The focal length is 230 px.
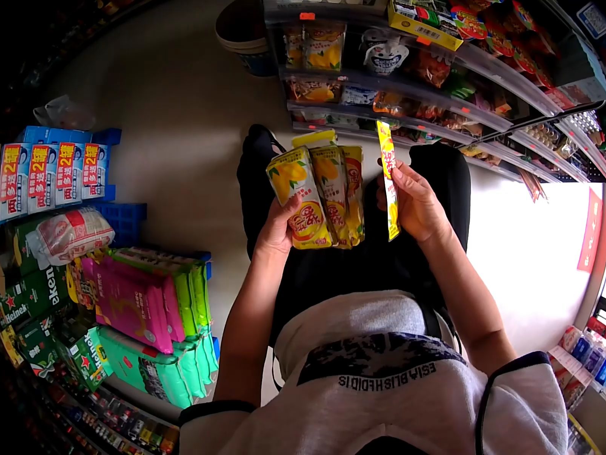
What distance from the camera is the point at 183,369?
72.0 cm

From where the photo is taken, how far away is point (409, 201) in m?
0.321

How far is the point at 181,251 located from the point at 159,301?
1.239ft

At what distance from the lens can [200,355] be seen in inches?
30.48

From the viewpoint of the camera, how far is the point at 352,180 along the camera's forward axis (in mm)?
348

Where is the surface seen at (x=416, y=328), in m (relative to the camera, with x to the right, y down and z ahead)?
(0.153, 0.137, 0.268)

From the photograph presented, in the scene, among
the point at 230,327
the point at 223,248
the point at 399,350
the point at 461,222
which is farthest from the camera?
the point at 223,248

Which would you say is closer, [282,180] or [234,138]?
[282,180]

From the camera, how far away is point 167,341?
67.5cm

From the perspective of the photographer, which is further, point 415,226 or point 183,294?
point 183,294

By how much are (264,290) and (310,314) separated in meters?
0.082

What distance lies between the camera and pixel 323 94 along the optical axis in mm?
524

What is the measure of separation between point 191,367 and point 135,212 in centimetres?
74.8

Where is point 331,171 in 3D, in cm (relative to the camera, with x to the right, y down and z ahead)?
(3.9, -7.8, 32.0)

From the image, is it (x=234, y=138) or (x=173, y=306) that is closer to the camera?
(x=173, y=306)

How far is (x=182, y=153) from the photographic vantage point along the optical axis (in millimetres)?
935

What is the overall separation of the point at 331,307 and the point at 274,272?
0.113 meters

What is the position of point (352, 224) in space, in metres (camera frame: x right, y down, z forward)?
(0.076, -0.004, 0.355)

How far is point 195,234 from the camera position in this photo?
1.010 m

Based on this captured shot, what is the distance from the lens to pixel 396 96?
1.753 feet

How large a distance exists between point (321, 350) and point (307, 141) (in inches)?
11.75

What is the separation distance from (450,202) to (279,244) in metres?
0.350

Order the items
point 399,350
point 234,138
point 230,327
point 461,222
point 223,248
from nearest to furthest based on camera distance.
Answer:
point 399,350 < point 230,327 < point 461,222 < point 234,138 < point 223,248
